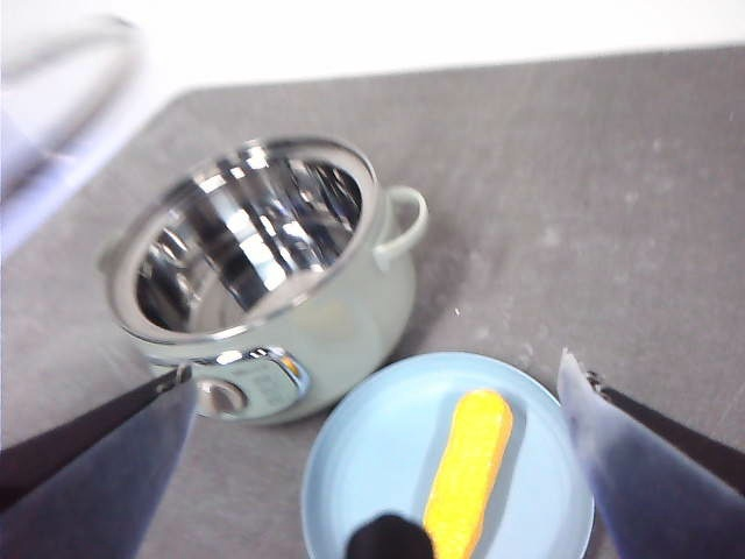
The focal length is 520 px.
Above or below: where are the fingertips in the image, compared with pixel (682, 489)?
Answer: Above
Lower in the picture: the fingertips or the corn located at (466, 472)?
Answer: The corn located at (466, 472)
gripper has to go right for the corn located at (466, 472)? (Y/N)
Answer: Y
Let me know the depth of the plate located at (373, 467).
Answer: 0.397 m
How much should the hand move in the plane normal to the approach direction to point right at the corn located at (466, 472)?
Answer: Right by 0.055 m and down by 0.169 m
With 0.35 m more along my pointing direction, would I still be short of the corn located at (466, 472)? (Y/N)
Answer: N
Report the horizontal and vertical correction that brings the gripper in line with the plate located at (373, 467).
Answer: Left by 0.006 m and down by 0.205 m
